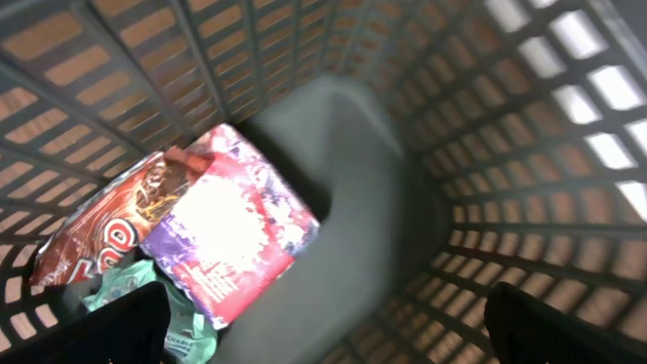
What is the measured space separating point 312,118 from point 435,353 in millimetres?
245

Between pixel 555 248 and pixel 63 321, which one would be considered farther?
pixel 63 321

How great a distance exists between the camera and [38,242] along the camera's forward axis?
0.260 meters

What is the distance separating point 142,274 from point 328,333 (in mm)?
180

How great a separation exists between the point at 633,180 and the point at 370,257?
0.720 ft

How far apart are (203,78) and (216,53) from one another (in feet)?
0.072

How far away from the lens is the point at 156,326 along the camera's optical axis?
3.54 inches

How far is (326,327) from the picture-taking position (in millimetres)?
330

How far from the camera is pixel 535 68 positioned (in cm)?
20.1

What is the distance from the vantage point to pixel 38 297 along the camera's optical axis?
0.271m

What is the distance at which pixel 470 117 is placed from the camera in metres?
0.269

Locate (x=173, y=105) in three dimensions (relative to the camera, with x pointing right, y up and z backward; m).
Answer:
(-0.102, 0.052, -0.226)

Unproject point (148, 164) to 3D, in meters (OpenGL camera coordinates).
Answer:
(-0.129, 0.013, -0.245)

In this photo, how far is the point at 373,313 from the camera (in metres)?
0.331

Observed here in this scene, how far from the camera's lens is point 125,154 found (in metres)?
0.238

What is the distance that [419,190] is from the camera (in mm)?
367

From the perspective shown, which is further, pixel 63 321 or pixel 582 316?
pixel 63 321

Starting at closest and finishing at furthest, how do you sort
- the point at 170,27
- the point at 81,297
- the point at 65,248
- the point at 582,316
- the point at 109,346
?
the point at 109,346 < the point at 170,27 < the point at 582,316 < the point at 65,248 < the point at 81,297

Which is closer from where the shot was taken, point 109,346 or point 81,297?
point 109,346

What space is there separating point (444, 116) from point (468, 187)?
0.252ft

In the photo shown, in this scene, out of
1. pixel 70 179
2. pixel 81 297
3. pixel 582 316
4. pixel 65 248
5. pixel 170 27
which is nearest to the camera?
pixel 170 27

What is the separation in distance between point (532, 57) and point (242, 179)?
22.4cm

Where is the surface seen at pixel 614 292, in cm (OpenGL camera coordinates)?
(17.0, -6.5, -19.1)
